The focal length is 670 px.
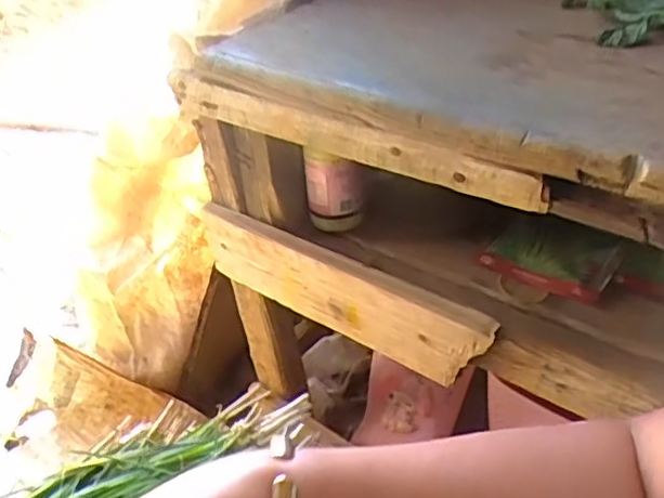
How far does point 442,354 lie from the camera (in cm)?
58.5

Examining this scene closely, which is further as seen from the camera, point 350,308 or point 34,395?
point 34,395

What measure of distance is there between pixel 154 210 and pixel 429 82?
0.547 meters

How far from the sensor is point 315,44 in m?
0.667

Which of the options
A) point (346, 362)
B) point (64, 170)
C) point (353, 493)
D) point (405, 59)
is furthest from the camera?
point (64, 170)

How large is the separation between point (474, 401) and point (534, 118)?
538mm

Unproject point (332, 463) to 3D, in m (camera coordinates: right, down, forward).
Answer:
(0.000, 0.091, 0.283)

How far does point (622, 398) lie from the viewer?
1.638 ft

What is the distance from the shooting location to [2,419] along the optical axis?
106.9cm

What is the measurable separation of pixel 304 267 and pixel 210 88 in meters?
0.186

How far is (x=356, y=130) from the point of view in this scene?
492mm

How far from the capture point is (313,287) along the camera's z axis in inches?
25.58

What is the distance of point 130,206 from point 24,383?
38.0 centimetres

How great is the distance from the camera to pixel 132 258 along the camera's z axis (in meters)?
0.922

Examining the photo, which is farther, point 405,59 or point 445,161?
point 405,59

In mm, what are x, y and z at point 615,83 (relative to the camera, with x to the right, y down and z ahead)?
(190, -110, 445)

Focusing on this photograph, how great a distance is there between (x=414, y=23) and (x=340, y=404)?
649 millimetres

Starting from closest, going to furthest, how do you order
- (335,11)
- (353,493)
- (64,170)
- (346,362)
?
(353,493), (335,11), (346,362), (64,170)

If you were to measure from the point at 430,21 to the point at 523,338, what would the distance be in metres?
0.264

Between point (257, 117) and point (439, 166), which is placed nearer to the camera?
point (439, 166)

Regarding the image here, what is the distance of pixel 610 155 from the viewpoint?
0.384 metres

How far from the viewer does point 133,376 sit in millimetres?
1013

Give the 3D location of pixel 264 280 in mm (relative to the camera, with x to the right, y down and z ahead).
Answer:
(-71, 34, 708)
